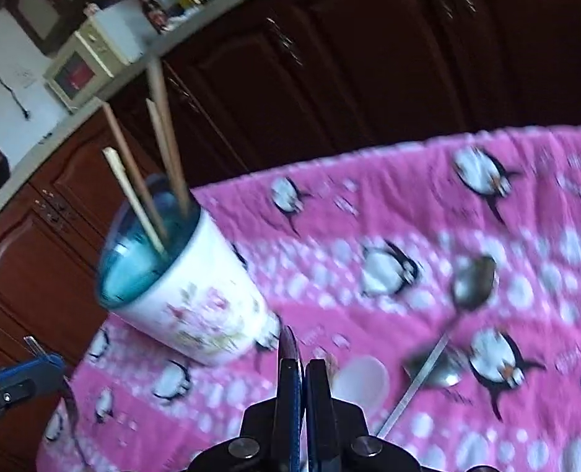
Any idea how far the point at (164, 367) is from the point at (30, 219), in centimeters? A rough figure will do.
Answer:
100 cm
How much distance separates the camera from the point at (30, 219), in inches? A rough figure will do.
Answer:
41 in
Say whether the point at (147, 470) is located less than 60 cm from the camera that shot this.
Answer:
yes
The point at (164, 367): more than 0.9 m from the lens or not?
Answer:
no
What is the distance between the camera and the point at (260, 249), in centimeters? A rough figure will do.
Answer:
41 cm
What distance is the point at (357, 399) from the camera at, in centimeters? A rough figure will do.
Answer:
23 cm
